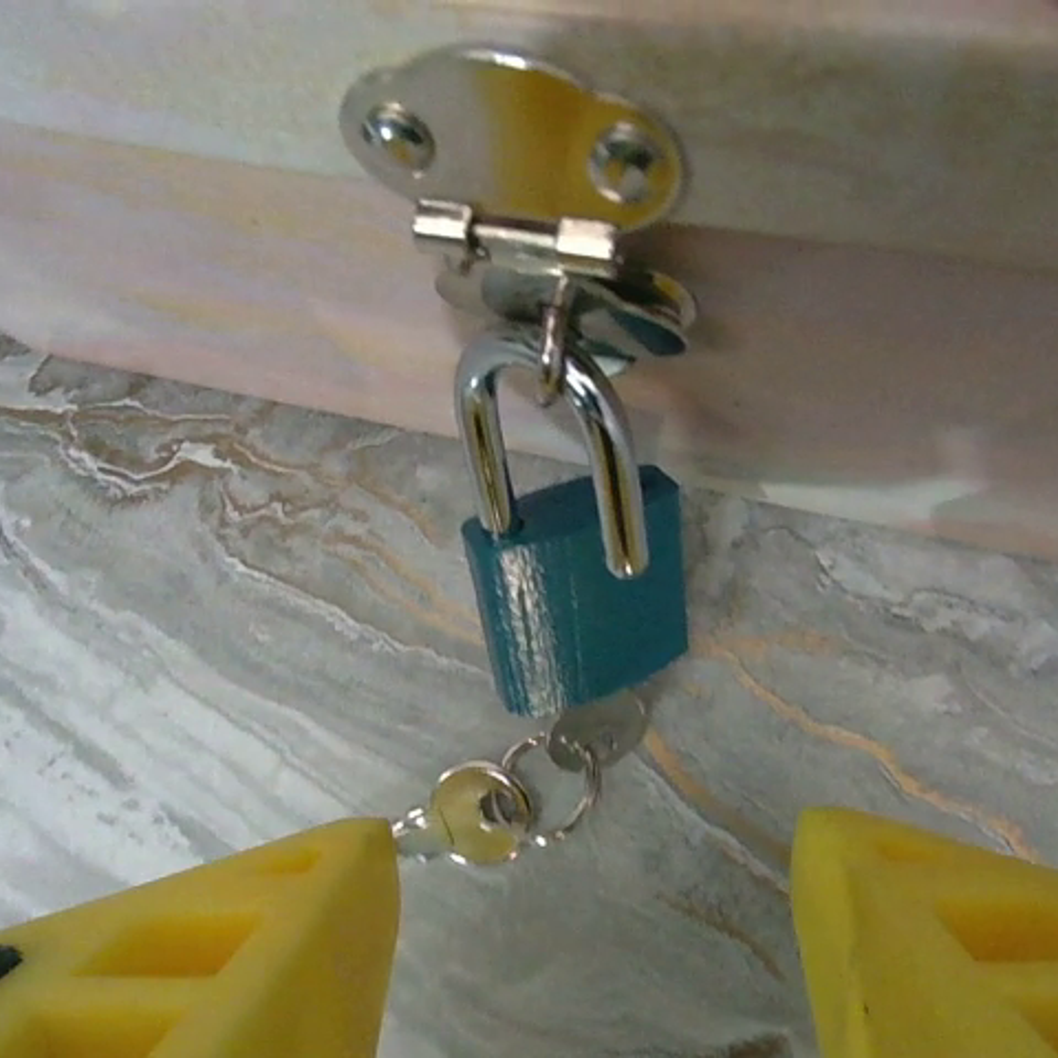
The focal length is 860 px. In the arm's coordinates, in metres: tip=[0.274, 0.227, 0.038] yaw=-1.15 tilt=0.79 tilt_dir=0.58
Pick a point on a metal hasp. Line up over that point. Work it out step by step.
Metal hasp: at (514, 144)
Spot straight below the gripper: (620, 848)
Error right in the image ≈ 0.002 m
Error up in the image ≈ 0.047 m
Image right, in the arm's axes = (cos(yaw), sin(yaw)) = (cos(-1.15), sin(-1.15)) = (0.408, -0.913)
Image up, in the arm's axes = (-sin(yaw), cos(yaw)) = (0.913, 0.408)
Move = error right × image right + error up × image up = 0.002 × (0.408, -0.913) + 0.047 × (0.913, 0.408) = (0.044, 0.017) m
New position = tip + move = (0.274, 0.227) + (0.044, 0.017) = (0.318, 0.244) m
Distance to move = √(0.044² + 0.017²) = 0.047 m
Lined up before moving (within 0.02 m)? 0.047 ≥ 0.02, so no
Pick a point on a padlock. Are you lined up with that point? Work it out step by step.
Padlock: at (571, 596)
Spot straight below the gripper: (620, 848)
Error right in the image ≈ -0.003 m
Error up in the image ≈ 0.029 m
Image right, in the arm's axes = (cos(yaw), sin(yaw)) = (cos(-1.15), sin(-1.15)) = (0.408, -0.913)
Image up, in the arm's axes = (-sin(yaw), cos(yaw)) = (0.913, 0.408)
Move = error right × image right + error up × image up = -0.003 × (0.408, -0.913) + 0.029 × (0.913, 0.408) = (0.025, 0.015) m
New position = tip + move = (0.274, 0.227) + (0.025, 0.015) = (0.299, 0.242) m
Distance to move = √(0.025² + 0.015²) = 0.029 m
Lined up (within 0.02 m)? 0.029 ≥ 0.02, so no
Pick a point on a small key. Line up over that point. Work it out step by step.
Small key: at (468, 810)
Spot straight below the gripper: (620, 848)
Error right in the image ≈ -0.021 m
Error up in the image ≈ 0.005 m
Image right, in the arm's axes = (cos(yaw), sin(yaw)) = (cos(-1.15), sin(-1.15)) = (0.408, -0.913)
Image up, in the arm's axes = (-sin(yaw), cos(yaw)) = (0.913, 0.408)
Move = error right × image right + error up × image up = -0.021 × (0.408, -0.913) + 0.005 × (0.913, 0.408) = (-0.004, 0.021) m
New position = tip + move = (0.274, 0.227) + (-0.004, 0.021) = (0.270, 0.248) m
Distance to move = √((-0.004)² + 0.021²) = 0.021 m
Lined up before moving (within 0.02 m)? 0.021 ≥ 0.02, so no
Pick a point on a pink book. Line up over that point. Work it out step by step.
Pink book: at (979, 375)
Spot straight below the gripper: (620, 848)
Error right in the image ≈ 0.039 m
Error up in the image ≈ 0.042 m
Image right, in the arm's axes = (cos(yaw), sin(yaw)) = (cos(-1.15), sin(-1.15)) = (0.408, -0.913)
Image up, in the arm's axes = (-sin(yaw), cos(yaw)) = (0.913, 0.408)
Move = error right × image right + error up × image up = 0.039 × (0.408, -0.913) + 0.042 × (0.913, 0.408) = (0.054, -0.018) m
New position = tip + move = (0.274, 0.227) + (0.054, -0.018) = (0.328, 0.209) m
Distance to move = √(0.054² + (-0.018)²) = 0.057 m
Lined up before moving (within 0.02 m)? 0.057 ≥ 0.02, so no
